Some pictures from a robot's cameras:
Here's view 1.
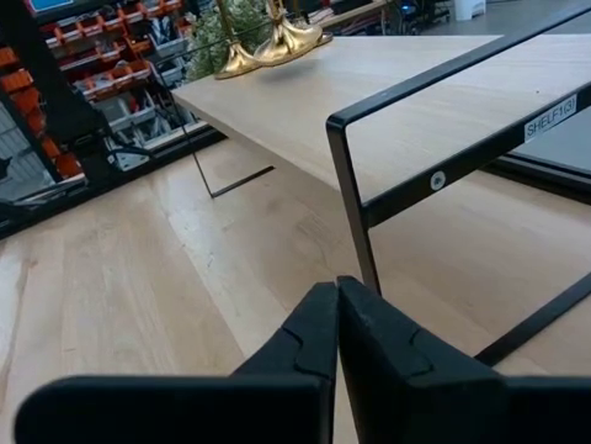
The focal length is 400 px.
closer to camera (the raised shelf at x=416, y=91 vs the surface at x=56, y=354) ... The raised shelf at x=416, y=91.
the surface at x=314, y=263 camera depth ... 14.4 inches.
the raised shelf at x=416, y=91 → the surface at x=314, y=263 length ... 9.5 inches.
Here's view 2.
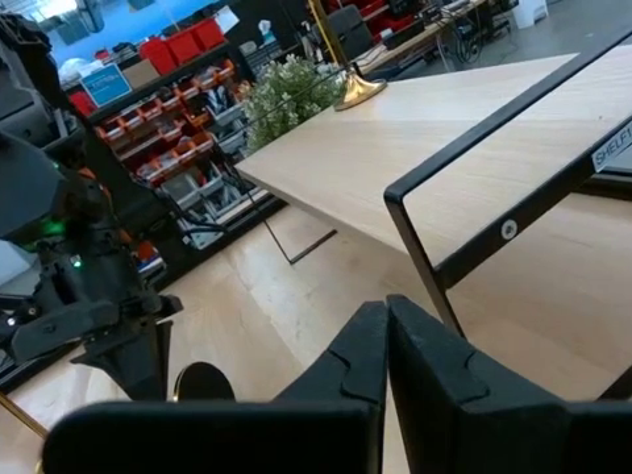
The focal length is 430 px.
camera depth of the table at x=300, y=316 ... 17.6 inches.
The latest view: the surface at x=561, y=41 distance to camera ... 110.0 inches.
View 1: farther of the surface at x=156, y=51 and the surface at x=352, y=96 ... The surface at x=156, y=51.
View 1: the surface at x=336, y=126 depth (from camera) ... 5.2 inches.
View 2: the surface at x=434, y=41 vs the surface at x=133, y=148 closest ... The surface at x=133, y=148.
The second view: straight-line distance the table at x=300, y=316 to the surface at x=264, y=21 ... 113.0 inches.
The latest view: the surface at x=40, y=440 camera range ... 19.8 inches.
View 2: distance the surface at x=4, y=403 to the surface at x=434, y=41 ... 126.7 inches.
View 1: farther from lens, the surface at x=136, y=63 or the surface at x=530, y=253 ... The surface at x=136, y=63.
